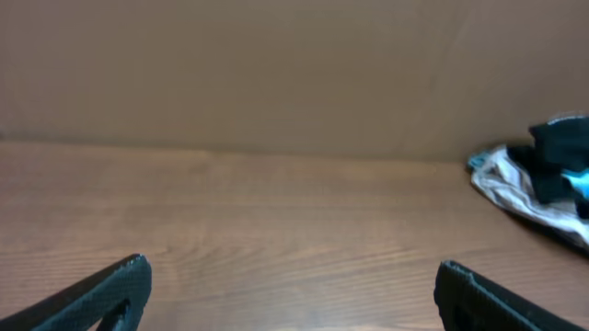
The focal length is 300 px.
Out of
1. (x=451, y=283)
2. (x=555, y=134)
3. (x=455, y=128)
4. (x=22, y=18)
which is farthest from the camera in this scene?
(x=455, y=128)

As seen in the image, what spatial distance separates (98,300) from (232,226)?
0.400 meters

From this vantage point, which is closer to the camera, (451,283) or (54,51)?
(451,283)

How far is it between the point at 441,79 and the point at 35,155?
2.522ft

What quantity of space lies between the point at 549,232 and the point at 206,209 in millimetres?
622

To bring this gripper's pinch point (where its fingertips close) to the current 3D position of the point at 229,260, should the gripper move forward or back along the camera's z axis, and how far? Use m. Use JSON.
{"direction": "forward", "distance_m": 0.316}

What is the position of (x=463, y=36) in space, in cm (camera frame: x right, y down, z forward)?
(29.5, -22.8, 52.1)

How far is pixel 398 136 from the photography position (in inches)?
25.73

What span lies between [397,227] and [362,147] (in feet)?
0.697

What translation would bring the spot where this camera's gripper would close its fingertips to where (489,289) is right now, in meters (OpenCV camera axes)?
(0.048, -0.003, -0.023)

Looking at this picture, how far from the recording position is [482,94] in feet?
1.983

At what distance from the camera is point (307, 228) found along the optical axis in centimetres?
48.0

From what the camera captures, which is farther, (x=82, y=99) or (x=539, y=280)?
(x=82, y=99)

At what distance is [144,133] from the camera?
589 millimetres

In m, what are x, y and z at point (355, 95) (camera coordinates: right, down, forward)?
(0.115, -0.136, 0.573)

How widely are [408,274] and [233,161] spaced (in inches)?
14.81

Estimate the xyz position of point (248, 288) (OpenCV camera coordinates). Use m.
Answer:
(-0.061, 0.156, 0.381)

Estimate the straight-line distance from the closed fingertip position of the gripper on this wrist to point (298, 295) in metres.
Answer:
0.315

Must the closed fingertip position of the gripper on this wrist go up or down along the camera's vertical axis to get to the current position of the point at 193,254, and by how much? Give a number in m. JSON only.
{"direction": "down", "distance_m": 0.088}

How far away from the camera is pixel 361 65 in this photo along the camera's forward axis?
0.534 meters

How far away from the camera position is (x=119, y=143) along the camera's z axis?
59.9 centimetres

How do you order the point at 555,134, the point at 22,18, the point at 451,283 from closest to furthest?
the point at 451,283, the point at 22,18, the point at 555,134

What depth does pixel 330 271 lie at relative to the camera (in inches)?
16.42

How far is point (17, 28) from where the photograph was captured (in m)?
0.455

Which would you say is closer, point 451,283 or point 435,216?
point 451,283

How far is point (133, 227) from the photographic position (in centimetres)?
43.6

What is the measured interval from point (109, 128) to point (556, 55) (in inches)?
34.25
